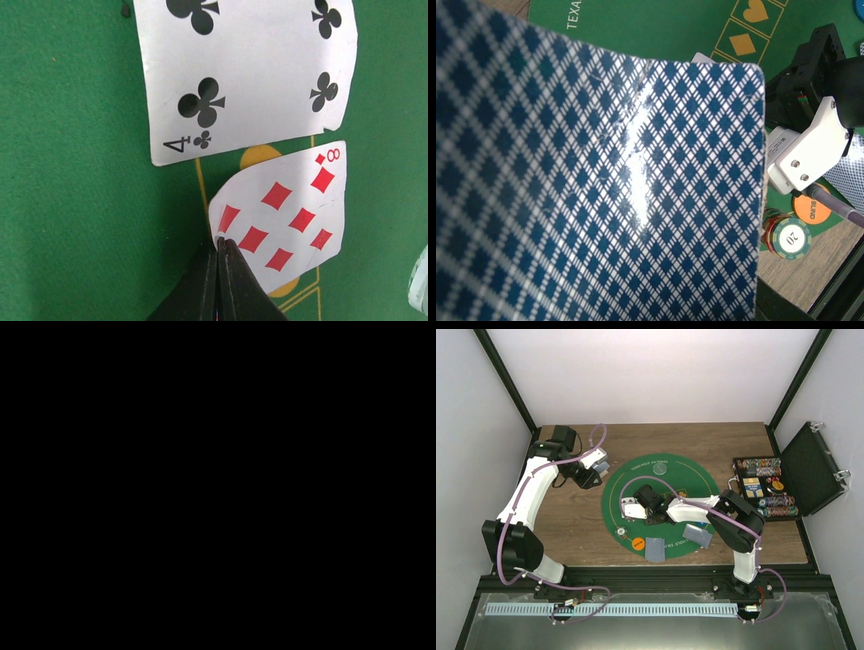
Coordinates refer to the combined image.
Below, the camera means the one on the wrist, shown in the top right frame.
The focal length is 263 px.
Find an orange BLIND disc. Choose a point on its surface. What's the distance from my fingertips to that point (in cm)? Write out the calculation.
Where the fingertips would meet: at (654, 258), depth ≈ 9.5 cm
Orange BLIND disc: at (812, 207), depth ≈ 30.2 cm
Forward = object depth − fingertip depth = 30.2 − 9.5 = 20.7 cm
Right of the fingertips ≈ 18.5 cm
Down from the fingertips ≈ 1.7 cm
Distance = √(forward² + right² + down²) = √(20.7² + 18.5² + 1.7²) = 27.8 cm
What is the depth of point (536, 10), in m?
0.287
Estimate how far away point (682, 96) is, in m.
0.052
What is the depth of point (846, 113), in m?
0.196
